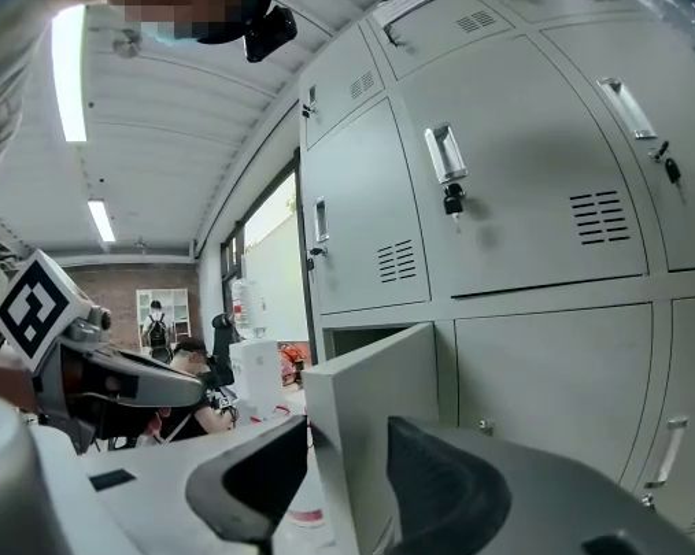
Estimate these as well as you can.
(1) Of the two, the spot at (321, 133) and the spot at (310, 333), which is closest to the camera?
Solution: spot at (321, 133)
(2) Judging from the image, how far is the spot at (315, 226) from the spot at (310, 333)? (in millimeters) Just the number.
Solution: 1225
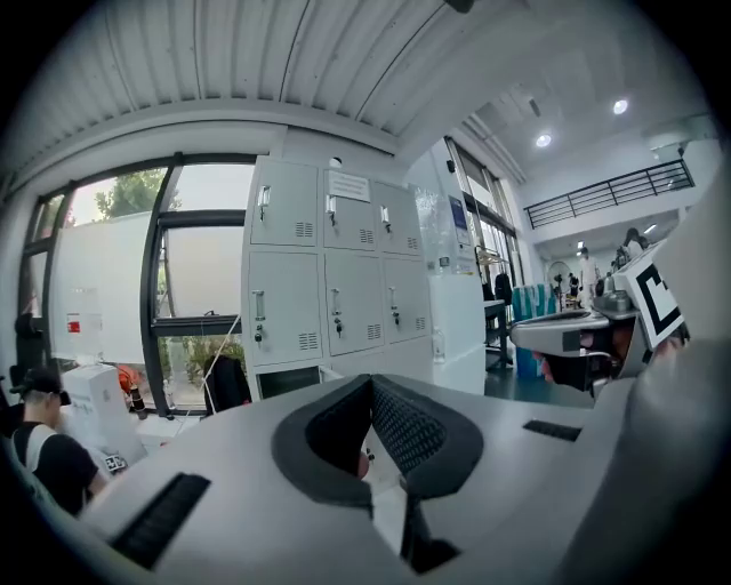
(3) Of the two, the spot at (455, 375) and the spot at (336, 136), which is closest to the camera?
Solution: spot at (455, 375)
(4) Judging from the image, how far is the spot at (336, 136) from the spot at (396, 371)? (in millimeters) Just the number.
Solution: 2003
